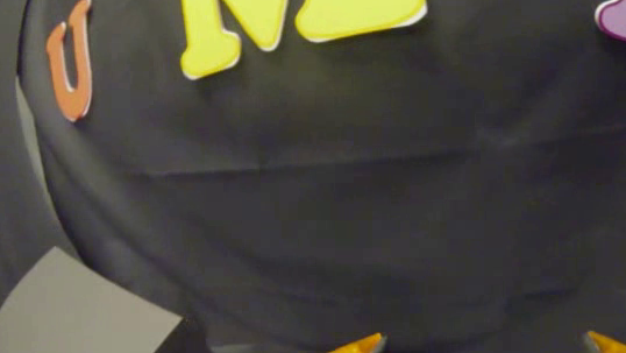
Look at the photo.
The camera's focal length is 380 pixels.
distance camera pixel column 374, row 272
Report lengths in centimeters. 60.2 centimeters
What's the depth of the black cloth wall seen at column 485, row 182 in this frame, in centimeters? 43.2 centimeters
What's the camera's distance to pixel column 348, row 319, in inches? 28.1 inches
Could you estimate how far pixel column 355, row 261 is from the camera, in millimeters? 604 millimeters
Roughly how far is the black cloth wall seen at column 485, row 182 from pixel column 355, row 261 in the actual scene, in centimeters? 27.3 centimeters
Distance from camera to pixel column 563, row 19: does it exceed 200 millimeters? yes
